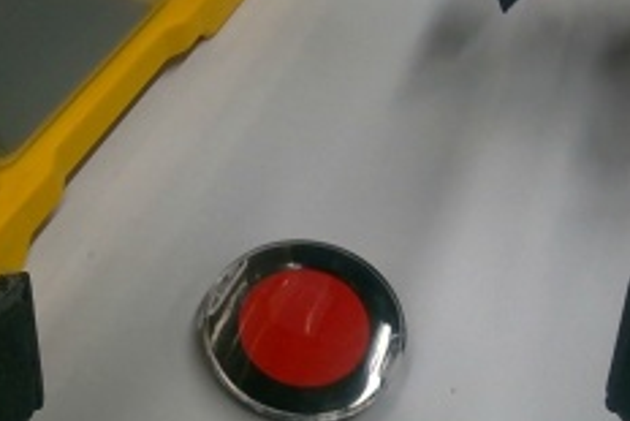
Q: Any idea how wide the red disc is? Report lengths in centimetres.
A: 3.9 centimetres
